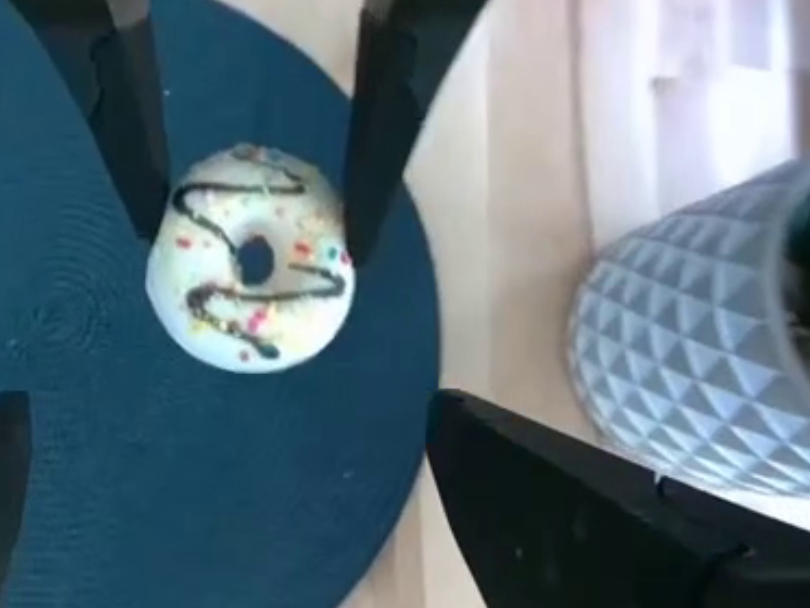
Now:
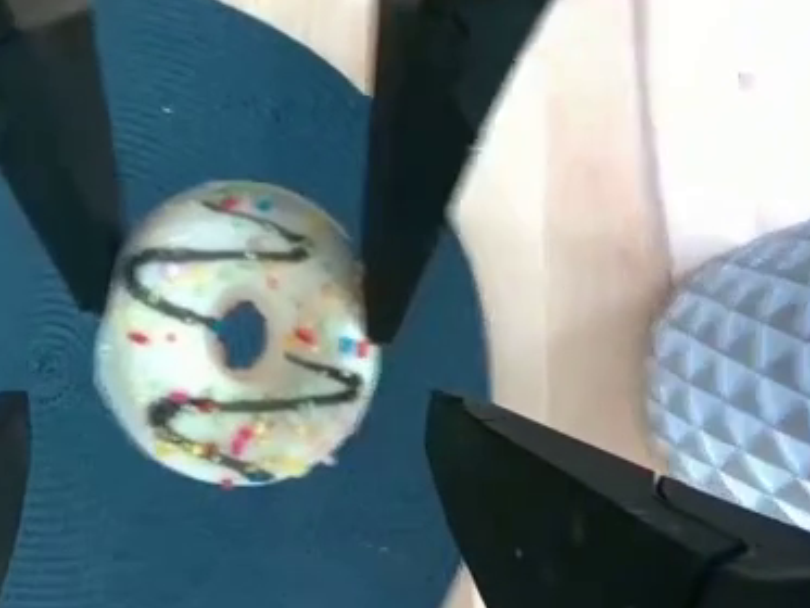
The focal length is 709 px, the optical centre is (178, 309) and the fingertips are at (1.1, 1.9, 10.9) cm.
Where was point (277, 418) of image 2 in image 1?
[283, 305]
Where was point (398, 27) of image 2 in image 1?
[372, 38]
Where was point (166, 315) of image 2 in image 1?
[204, 229]
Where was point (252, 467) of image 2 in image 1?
[265, 342]
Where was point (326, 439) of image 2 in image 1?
[320, 326]
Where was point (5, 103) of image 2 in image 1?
[99, 82]
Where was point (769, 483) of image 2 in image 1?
[705, 430]
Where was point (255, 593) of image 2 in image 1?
[238, 508]
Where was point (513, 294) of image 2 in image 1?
[460, 265]
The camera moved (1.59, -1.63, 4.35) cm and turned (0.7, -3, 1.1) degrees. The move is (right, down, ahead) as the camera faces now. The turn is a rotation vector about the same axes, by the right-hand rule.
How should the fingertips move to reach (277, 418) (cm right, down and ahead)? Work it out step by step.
Same point in image 1: (283, 305)
Lens distortion: small
Corrected for the turn = (283, 305) rotated by (-0.7, 3, -1.1) degrees = (321, 311)
Shift in y = 311 - 418 = -107 px
Pixels from centre = 311 - 309 = 2 px
Depth = (focal length * move down - pixels from centre * move ahead) / shift = (709 * (-1.63) - 2 * 4.35) / (-107) = (-1155.67 - 8.7) / (-107) = -1164.37 / (-107) = 10.9 cm
Right of the camera = (x - centre x) * depth / focal length = (277 - 178) * 10.9 / 709 = 1.5 cm
Down from the camera = (y - centre y) * depth / focal length = (418 - 309) * 10.9 / 709 = 1.7 cm
Offset = (right, down, depth) - fingertips = (1.5, 1.7, 10.9) - (1.1, 1.9, 10.9) = (0.4, -0.2, 0.0) cm
Is that point where the fingertips would close? yes
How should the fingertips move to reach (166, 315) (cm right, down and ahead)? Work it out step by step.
Same point in image 1: (204, 229)
Lens distortion: small
Corrected for the turn = (204, 229) rotated by (-0.7, 3, -1.1) degrees = (240, 237)
Shift in y = 237 - 315 = -78 px
Pixels from centre = 237 - 309 = -72 px
Depth = (focal length * move down - pixels from centre * move ahead) / shift = (709 * (-1.63) - (-72) * 4.35) / (-78) = (-1155.67 - (-313.2)) / (-78) = -842.47 / (-78) = 10.8 cm
Right of the camera = (x - centre x) * depth / focal length = (166 - 178) * 10.8 / 709 = -0.2 cm
Down from the camera = (y - centre y) * depth / focal length = (315 - 309) * 10.8 / 709 = 0.1 cm
Offset = (right, down, depth) - fingertips = (-0.2, 0.1, 10.8) - (1.1, 1.9, 10.9) = (-1.3, -1.8, -0.1) cm
Is that point where the fingertips would close? maybe
